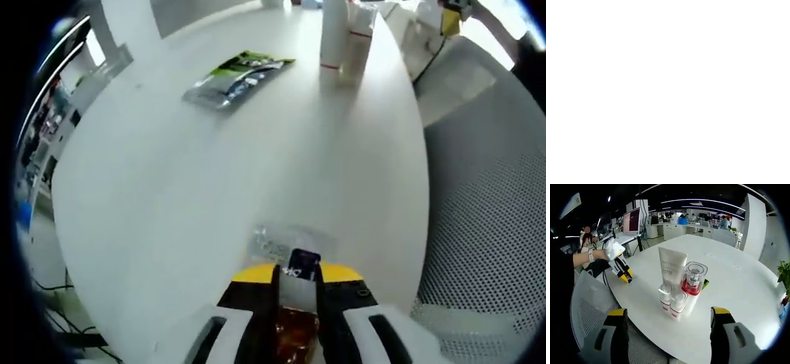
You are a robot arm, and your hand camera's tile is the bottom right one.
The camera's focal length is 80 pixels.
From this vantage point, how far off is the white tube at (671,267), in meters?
Roughly 0.146 meters

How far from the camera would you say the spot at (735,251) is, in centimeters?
Roughly 61.7 centimeters

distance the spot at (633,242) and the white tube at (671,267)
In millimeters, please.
Roughly 2063 millimeters

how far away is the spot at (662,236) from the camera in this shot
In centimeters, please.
Roughly 346.3 centimeters

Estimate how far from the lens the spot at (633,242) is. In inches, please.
Roughly 70.7 inches

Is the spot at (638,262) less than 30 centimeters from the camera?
No

